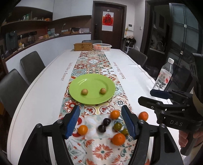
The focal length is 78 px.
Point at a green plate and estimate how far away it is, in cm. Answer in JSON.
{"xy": [91, 98], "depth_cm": 32.2}
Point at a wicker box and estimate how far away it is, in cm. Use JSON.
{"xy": [83, 46], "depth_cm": 93.2}
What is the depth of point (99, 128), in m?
0.211
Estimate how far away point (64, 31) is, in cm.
155.1
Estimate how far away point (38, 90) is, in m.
0.340
